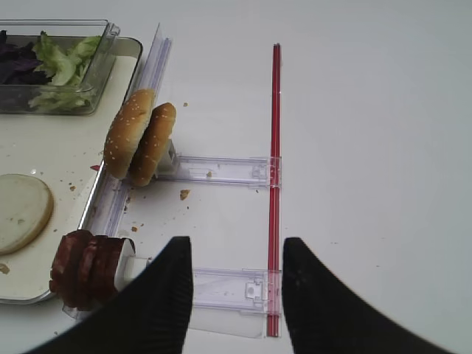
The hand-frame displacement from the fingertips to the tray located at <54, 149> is 21 cm to the left, 6 cm down and 31 cm forward.
